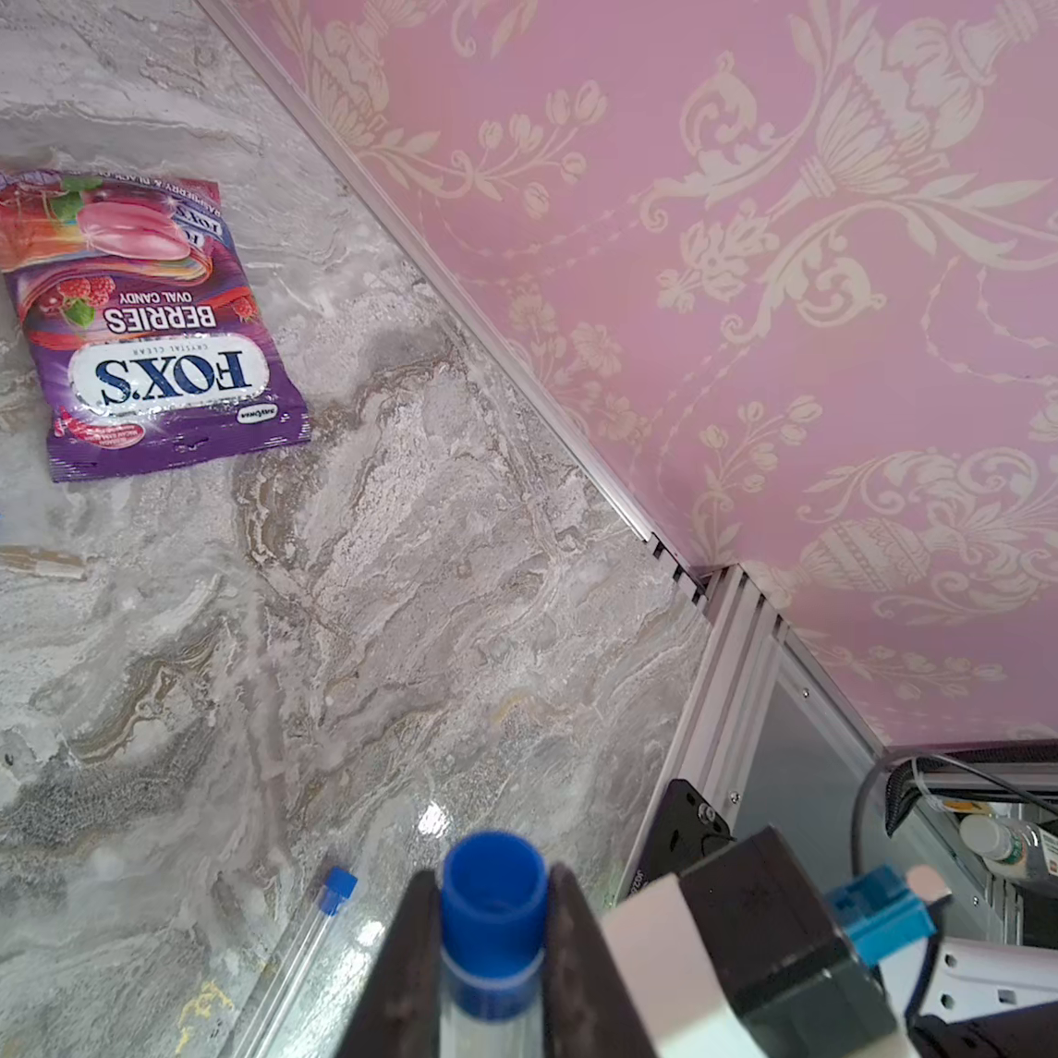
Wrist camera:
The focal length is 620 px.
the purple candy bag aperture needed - 11.5 cm
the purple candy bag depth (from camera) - 32.7 cm
